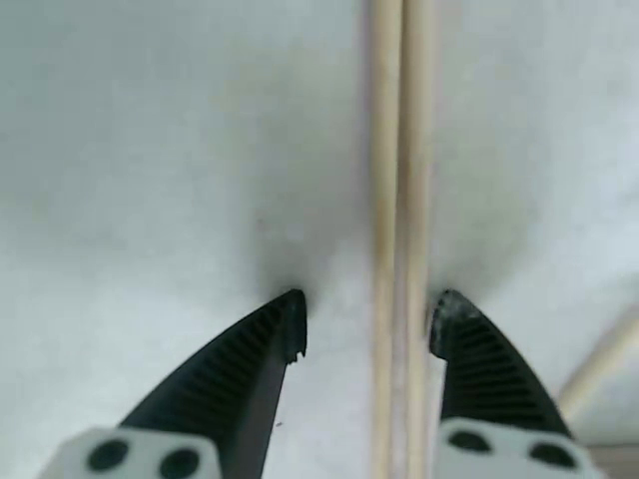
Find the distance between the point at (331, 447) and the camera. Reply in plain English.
The camera sees the point at (331, 447) at a depth of 172mm.
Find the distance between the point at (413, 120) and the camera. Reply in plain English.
The camera sees the point at (413, 120) at a depth of 114mm.
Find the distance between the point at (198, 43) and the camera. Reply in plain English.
The camera sees the point at (198, 43) at a depth of 108mm.
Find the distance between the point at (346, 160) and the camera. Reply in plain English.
The camera sees the point at (346, 160) at a depth of 123mm.
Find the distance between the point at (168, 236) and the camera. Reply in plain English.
The camera sees the point at (168, 236) at a depth of 130mm.
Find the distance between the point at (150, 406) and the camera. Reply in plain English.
The camera sees the point at (150, 406) at a depth of 89mm.
